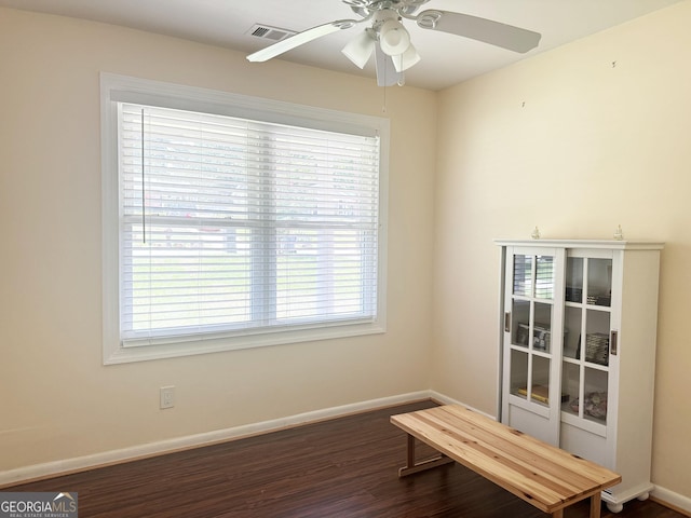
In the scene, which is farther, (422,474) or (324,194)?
(324,194)

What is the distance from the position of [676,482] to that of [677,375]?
561 millimetres

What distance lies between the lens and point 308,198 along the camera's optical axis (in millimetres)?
3410

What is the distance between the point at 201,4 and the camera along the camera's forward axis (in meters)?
2.45

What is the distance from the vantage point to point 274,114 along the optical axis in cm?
324

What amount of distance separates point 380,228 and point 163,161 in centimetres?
167

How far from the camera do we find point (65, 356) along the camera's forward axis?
2697 millimetres

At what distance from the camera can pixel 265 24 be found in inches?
105

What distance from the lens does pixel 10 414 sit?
2.58 metres

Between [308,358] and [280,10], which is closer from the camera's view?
[280,10]

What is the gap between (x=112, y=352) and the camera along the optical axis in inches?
111

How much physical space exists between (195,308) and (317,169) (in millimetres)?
1292

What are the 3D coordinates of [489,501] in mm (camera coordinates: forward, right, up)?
(2488, 760, -1278)

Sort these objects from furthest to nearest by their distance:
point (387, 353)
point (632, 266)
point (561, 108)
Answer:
1. point (387, 353)
2. point (561, 108)
3. point (632, 266)

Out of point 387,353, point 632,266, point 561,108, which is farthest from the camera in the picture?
point 387,353

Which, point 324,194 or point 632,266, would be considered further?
point 324,194

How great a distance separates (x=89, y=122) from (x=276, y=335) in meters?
1.78

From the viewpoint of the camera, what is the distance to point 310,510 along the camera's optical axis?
2.38 m

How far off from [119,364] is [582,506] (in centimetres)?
270

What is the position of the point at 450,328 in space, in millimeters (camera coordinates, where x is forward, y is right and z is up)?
(3879, 865, -573)

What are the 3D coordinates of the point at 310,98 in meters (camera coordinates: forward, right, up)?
(3.37, -0.25, 1.15)

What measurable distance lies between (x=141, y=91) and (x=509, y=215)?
254 cm

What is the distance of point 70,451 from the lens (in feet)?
8.94
